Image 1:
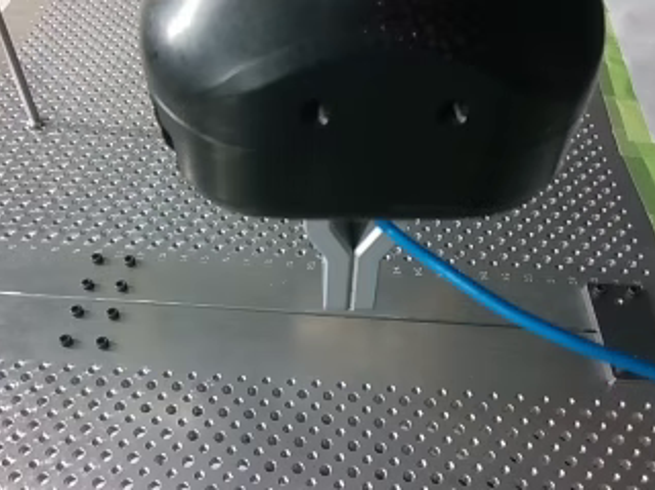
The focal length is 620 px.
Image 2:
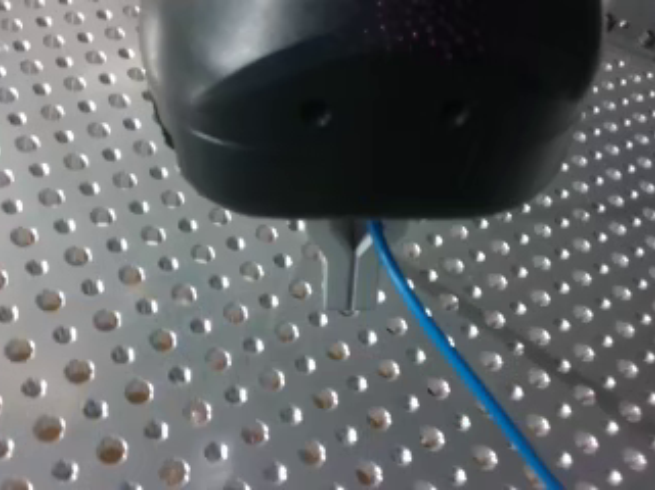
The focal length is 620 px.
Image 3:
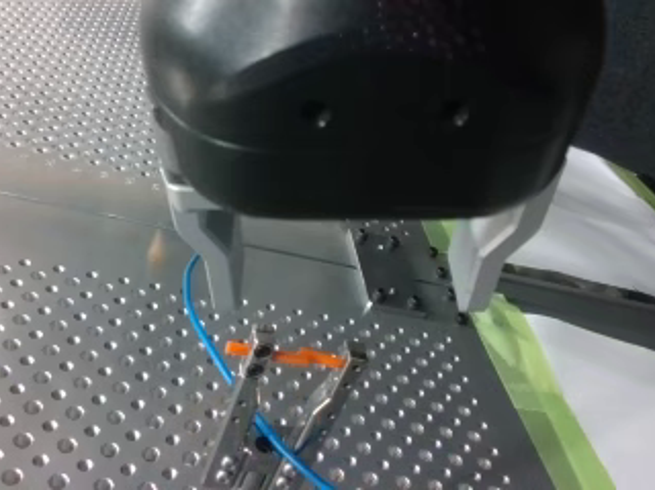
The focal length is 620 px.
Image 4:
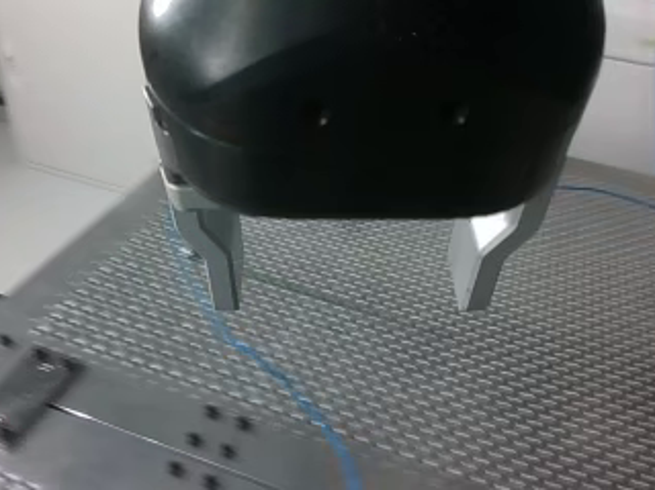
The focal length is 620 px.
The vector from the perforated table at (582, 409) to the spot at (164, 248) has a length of 18.3 inches.
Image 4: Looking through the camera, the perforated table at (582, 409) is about 23.1 inches away.
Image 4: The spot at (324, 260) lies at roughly 28.4 inches from the camera.
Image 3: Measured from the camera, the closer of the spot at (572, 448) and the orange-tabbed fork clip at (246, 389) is the orange-tabbed fork clip at (246, 389).
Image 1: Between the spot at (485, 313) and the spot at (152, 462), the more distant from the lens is the spot at (485, 313).
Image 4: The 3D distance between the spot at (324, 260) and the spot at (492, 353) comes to 8.4 inches.
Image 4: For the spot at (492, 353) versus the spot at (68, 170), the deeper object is the spot at (68, 170).
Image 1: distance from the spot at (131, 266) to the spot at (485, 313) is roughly 12.7 inches
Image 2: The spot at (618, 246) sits 12.2 inches from the camera.
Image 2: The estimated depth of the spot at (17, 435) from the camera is 7.2 inches.
